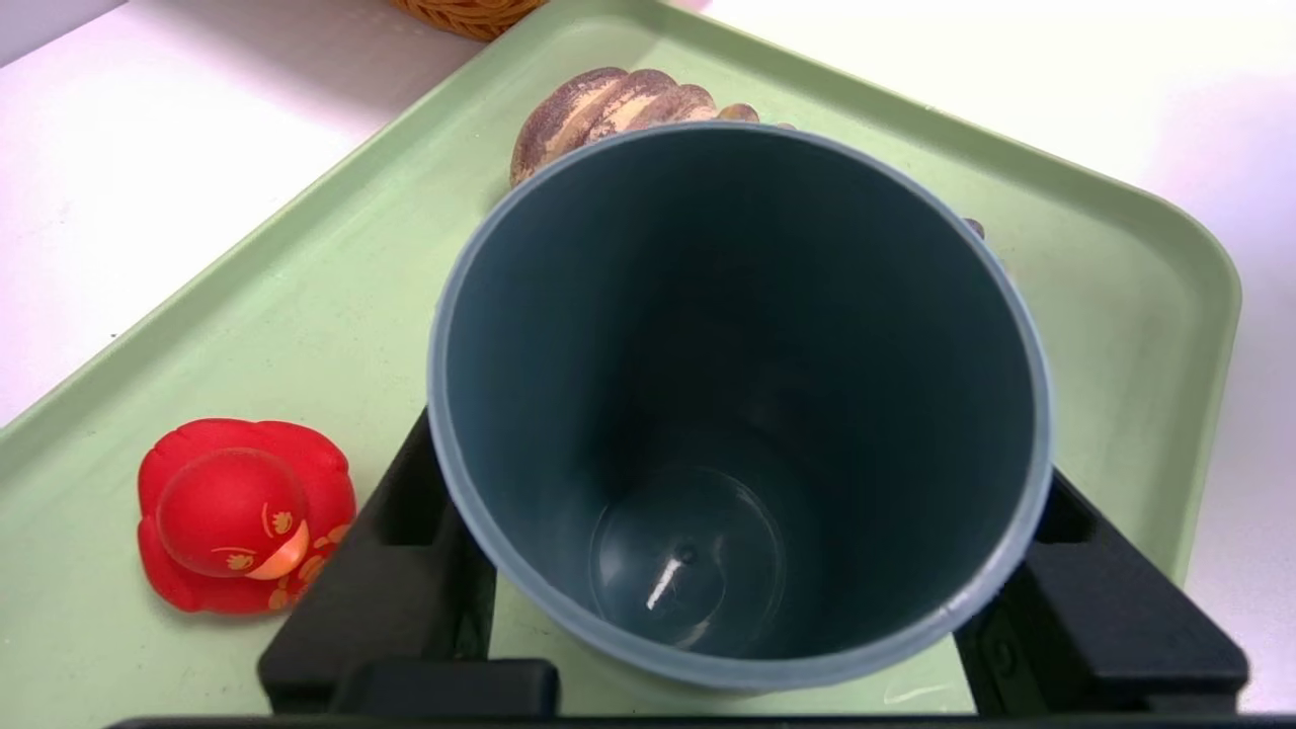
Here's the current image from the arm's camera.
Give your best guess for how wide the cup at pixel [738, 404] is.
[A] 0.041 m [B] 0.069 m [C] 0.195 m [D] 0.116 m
B
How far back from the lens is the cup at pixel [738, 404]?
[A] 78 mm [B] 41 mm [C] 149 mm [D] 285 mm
C
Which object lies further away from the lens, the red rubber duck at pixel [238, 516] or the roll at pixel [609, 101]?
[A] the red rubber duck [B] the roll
B
